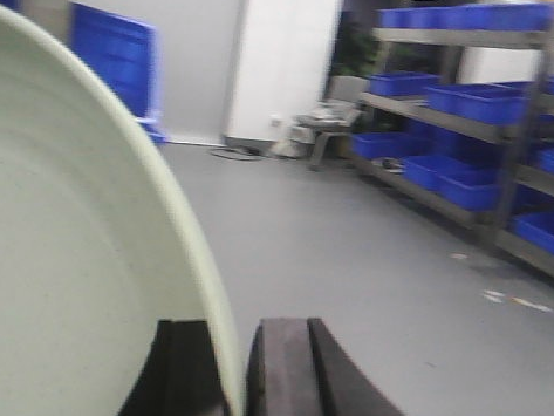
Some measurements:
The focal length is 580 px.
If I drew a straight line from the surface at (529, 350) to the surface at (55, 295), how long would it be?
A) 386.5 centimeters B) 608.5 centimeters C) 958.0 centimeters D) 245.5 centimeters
D
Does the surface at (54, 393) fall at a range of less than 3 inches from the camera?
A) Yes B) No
B
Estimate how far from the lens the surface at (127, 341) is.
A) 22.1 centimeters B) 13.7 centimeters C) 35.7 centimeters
B
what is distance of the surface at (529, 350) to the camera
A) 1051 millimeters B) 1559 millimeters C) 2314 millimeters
C
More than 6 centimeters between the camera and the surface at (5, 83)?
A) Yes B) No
A
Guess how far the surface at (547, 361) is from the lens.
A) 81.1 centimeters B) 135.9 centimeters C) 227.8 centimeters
C
